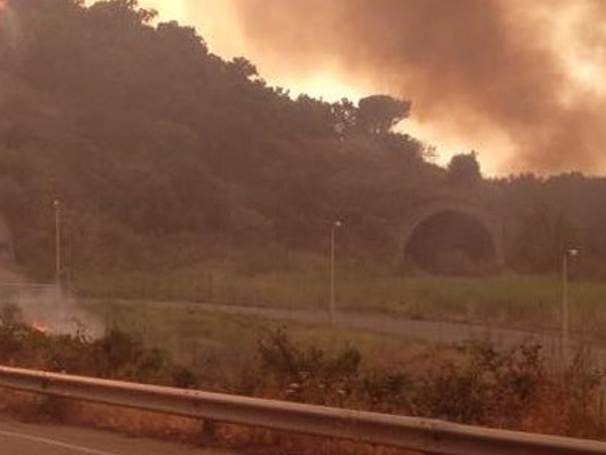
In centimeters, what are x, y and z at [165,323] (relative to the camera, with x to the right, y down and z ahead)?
(-426, 298, 3760)

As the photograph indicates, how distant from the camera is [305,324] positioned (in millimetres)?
39482

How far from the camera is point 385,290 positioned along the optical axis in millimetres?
53744

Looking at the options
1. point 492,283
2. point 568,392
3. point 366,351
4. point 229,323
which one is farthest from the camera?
point 492,283

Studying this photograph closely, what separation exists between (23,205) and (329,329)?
33.4m

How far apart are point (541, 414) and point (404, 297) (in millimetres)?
39673

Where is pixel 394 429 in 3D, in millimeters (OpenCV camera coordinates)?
(748, 1644, 9877)

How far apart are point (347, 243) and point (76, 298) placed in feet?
110

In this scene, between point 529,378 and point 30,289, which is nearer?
point 529,378

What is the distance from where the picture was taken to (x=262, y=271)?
2627 inches

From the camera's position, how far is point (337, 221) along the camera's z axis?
248ft

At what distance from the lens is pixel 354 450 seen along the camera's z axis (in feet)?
34.8

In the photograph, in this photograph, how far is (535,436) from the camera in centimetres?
880

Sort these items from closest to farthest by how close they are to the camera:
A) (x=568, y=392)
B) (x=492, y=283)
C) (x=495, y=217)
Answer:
1. (x=568, y=392)
2. (x=492, y=283)
3. (x=495, y=217)

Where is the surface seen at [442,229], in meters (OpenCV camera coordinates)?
(8.44, 0.14, 72.73)

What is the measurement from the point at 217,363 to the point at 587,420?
12851 millimetres

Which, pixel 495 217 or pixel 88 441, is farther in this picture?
pixel 495 217

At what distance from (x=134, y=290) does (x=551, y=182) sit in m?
19.5

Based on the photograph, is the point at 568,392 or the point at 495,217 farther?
the point at 495,217

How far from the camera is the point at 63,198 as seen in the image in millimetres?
71563

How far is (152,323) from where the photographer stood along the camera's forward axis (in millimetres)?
36952

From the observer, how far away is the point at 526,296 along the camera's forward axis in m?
46.2

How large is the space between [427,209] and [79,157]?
2422 centimetres
